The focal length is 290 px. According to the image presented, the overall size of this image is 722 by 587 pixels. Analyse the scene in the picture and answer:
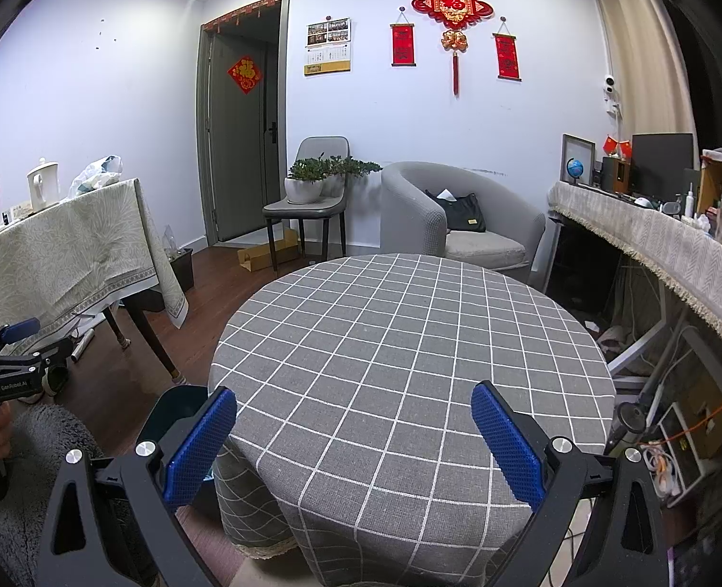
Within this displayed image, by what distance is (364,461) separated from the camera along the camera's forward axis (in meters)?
0.185

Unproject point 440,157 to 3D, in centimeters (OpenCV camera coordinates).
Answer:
(47.3, -80.4, 155.6)

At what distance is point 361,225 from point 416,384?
172.1 cm

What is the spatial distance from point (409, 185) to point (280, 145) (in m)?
1.164

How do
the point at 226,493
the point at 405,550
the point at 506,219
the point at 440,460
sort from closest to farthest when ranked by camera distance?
1. the point at 405,550
2. the point at 440,460
3. the point at 226,493
4. the point at 506,219

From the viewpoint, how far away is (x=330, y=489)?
163 mm

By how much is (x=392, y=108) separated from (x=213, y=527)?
2.032 meters

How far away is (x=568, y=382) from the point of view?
244mm

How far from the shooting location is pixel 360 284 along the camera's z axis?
0.446 m

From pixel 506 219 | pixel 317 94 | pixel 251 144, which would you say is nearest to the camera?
pixel 506 219

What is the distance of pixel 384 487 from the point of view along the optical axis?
0.542 feet

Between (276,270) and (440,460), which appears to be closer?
(440,460)

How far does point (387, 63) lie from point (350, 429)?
1904 mm

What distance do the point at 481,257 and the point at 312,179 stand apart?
36.69 inches

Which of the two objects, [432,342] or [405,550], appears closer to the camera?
[405,550]

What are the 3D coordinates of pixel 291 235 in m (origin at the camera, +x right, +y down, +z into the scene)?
(-0.480, -0.406, 1.965)

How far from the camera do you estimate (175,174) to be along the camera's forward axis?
5.969 ft

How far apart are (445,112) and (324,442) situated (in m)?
1.773

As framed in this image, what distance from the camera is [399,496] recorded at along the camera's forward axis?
0.160 meters

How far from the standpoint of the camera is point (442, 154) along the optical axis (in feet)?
5.073

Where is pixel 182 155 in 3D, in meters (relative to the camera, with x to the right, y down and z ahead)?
(-1.406, -1.110, 1.821)

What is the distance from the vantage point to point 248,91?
2.109 metres
